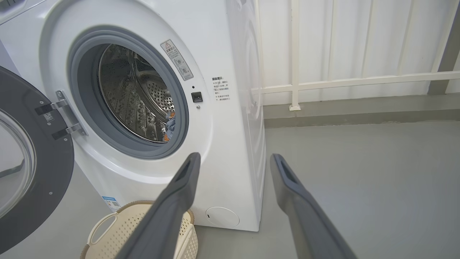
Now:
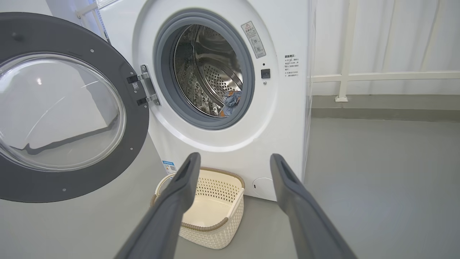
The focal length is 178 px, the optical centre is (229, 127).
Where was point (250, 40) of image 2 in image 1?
[173, 61]
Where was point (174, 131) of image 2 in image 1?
[108, 163]
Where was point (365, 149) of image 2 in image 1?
[319, 156]
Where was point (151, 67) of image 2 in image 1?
[68, 92]
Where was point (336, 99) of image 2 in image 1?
[290, 108]
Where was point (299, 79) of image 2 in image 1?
[231, 103]
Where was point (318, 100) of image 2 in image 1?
[273, 110]
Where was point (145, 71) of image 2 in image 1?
[62, 98]
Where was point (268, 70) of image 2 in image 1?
[199, 93]
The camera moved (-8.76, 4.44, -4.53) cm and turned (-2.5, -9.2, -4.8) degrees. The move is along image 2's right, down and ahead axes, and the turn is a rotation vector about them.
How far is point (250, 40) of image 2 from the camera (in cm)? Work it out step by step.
Match in image 1: (173, 61)
Lens distortion: small
Without the rotation = (173, 61) rotated by (2.5, 9.2, 4.8) degrees = (208, 51)
Shift in x = 208 - 250 = -42 px
Pixels from centre = 208 - 229 = -21 px
Depth = (focal length × move right - pixels from centre × move ahead) / shift = (178 × (-8.76) - (-21) × (-4.53)) / (-42) = (-1559.28 - 95.13) / (-42) = -1654.41 / (-42) = 39.4 cm
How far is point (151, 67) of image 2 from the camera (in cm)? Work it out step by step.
Match in image 1: (68, 92)
Lens distortion: too large to triangulate
Depth by eye ≈ 54.1 cm
